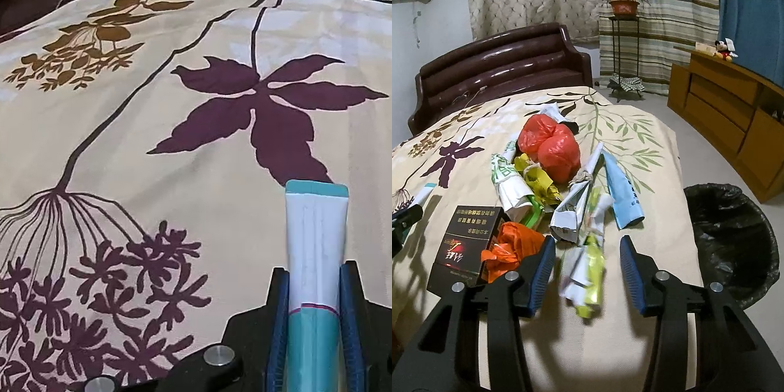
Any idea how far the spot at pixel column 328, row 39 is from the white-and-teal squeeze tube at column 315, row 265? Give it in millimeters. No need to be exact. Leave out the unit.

195

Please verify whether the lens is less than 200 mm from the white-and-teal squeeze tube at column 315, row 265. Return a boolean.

true

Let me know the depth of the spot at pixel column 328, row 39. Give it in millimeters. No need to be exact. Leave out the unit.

249

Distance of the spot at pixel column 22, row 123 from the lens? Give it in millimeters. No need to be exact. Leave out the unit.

255

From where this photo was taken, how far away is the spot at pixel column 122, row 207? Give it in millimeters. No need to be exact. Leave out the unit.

181

